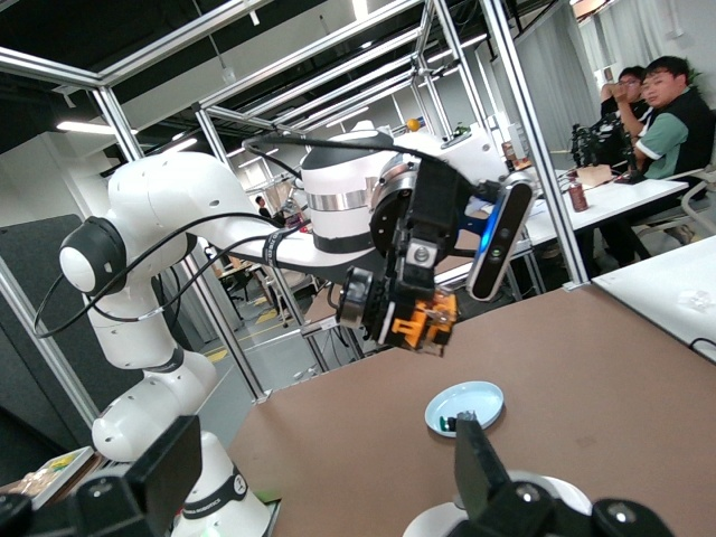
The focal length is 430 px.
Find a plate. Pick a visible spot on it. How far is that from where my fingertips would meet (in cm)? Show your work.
Where the fingertips would meet: pixel (332, 427), depth ≈ 16.4 cm
Plate: pixel (478, 396), depth ≈ 101.7 cm
Forward = object depth − fingertip depth = 101.7 − 16.4 = 85.3 cm
Right of the fingertips ≈ 28.8 cm
Down from the fingertips ≈ 23.8 cm
Straight-line distance = √(forward² + right² + down²) = √(85.3² + 28.8² + 23.8²) = 93.1 cm
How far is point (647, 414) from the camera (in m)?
0.772
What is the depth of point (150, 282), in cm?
64.5
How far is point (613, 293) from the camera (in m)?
1.224
